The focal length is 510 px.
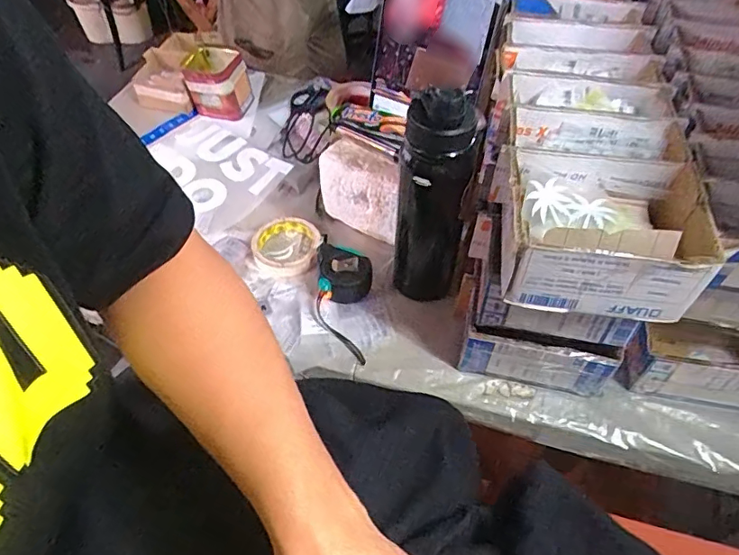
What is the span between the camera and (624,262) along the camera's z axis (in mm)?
394

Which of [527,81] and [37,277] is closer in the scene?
[37,277]

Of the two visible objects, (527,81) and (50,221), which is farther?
(527,81)

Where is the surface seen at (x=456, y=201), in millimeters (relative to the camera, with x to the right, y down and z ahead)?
(97, -85, 563)

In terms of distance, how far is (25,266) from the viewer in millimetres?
249

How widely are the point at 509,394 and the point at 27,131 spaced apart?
0.502 m

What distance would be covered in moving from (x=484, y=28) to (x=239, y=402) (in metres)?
0.576

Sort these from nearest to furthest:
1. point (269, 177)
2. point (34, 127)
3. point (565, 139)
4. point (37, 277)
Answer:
point (34, 127), point (37, 277), point (565, 139), point (269, 177)

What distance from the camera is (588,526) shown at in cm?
31.4

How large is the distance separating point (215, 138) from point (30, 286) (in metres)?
0.653

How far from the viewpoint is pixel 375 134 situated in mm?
674

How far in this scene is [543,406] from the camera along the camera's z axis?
0.559 m

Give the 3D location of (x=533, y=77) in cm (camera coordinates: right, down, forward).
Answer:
(17.7, -21.7, 54.8)

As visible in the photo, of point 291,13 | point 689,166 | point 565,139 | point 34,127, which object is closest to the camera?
point 34,127

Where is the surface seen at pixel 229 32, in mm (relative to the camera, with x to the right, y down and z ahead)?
(-392, -684, 1417)

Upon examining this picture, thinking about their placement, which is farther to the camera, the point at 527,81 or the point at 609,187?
the point at 527,81

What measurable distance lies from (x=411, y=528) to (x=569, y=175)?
348mm

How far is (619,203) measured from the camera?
1.624 ft

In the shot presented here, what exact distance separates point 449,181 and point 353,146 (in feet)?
0.636

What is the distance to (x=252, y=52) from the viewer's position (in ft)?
4.529

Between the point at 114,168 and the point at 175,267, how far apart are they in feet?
0.219

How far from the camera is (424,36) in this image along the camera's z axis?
66.9 cm

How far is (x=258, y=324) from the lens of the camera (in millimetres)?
325
